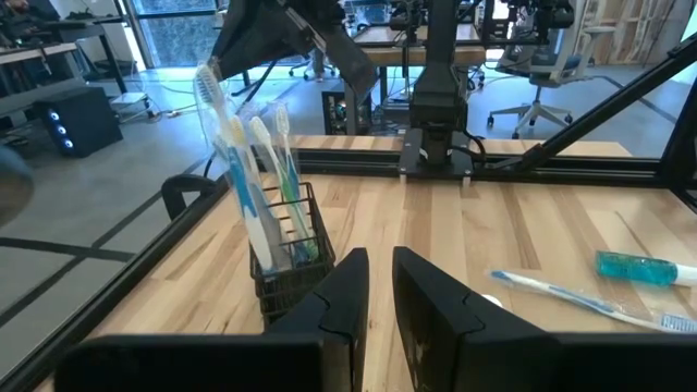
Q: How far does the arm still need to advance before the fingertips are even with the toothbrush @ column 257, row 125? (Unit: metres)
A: 0.280 m
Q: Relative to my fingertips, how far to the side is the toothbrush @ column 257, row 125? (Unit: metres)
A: 0.110 m to the left
